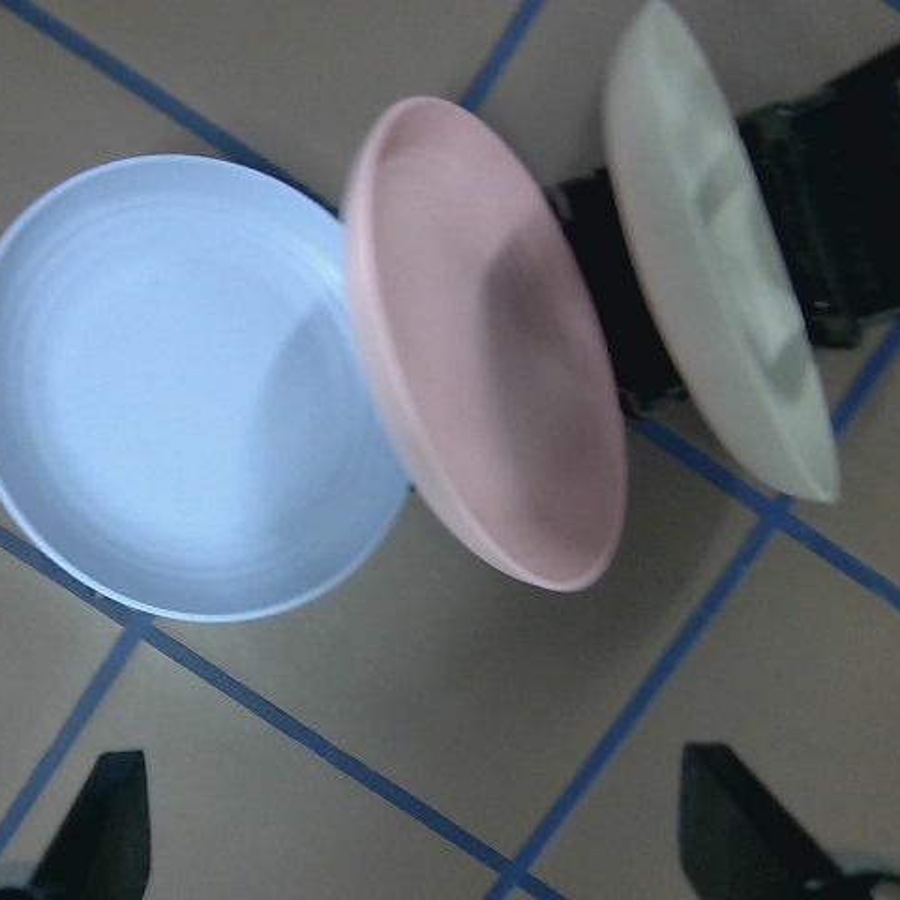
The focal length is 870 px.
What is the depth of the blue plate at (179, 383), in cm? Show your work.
Physical size ≈ 21.3 cm
Edge pixels: (111, 164), (231, 621)
Apparent size = √((231 − 111)² + (621 − 164)²) = 472 px
Distance = focal length × physical size ÷ apparent size = 870 × 21.3 ÷ 472 = 39.3 cm
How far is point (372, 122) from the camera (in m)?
0.423
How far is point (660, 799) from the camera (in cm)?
45.7
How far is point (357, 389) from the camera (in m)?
0.427
